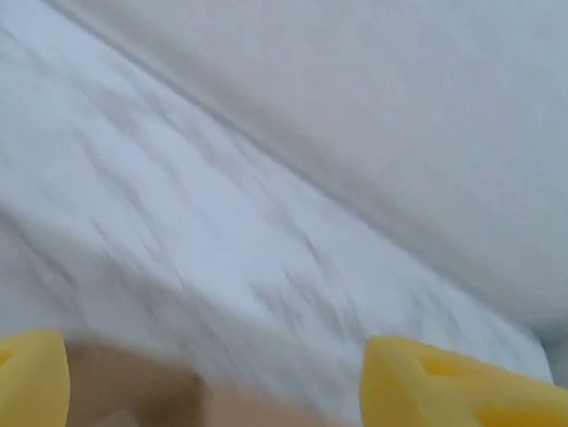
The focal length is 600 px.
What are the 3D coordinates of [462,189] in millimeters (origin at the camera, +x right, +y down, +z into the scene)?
(203, -28, 715)

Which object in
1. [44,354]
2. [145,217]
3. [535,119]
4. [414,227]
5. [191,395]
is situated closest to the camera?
[44,354]

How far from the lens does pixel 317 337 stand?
55.4 centimetres

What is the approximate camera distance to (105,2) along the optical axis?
51.7cm

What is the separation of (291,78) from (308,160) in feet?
0.363

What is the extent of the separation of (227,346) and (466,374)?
0.402 m

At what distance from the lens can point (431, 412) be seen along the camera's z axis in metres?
0.072

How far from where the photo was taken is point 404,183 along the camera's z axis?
0.708 m

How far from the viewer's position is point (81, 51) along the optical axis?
1.620ft

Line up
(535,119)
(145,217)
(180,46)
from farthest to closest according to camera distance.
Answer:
(535,119), (180,46), (145,217)

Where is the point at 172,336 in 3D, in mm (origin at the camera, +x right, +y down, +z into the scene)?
(-81, 89, 434)

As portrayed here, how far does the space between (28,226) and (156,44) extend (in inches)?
9.63

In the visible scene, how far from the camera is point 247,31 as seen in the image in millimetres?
544

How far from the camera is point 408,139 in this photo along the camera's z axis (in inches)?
25.61

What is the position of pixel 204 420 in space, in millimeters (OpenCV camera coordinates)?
(-30, 78, 227)

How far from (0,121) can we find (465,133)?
45.7 centimetres

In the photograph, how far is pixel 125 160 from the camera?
1.559 ft

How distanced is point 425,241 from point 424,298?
8.3 cm

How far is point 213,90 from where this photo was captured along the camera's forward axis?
594 mm

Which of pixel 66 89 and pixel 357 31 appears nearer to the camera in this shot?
pixel 66 89

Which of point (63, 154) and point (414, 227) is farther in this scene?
point (414, 227)

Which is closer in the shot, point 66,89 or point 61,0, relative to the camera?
point 66,89

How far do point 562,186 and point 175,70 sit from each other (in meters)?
0.450
